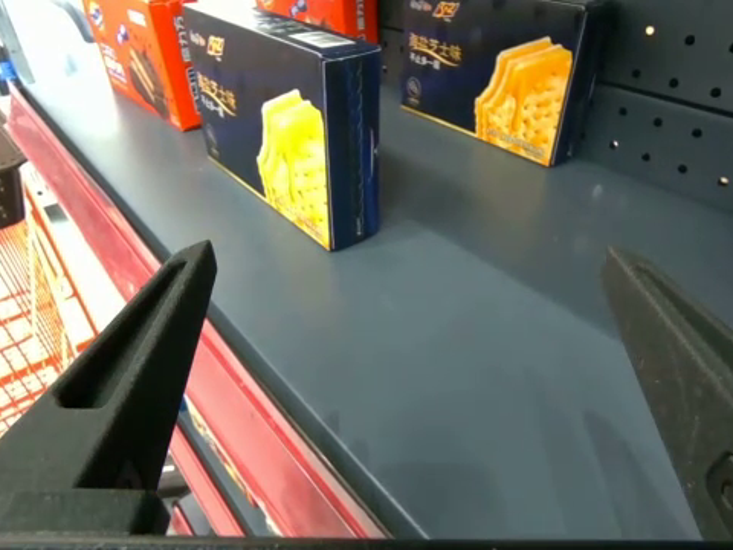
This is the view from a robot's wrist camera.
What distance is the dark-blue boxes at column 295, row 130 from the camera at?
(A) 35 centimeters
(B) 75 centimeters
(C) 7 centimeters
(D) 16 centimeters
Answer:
A
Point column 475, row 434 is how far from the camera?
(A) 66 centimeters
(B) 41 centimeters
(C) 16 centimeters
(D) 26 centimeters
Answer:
D
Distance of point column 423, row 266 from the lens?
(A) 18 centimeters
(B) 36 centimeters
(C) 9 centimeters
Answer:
B
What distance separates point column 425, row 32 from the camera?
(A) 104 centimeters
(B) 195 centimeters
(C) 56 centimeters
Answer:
C
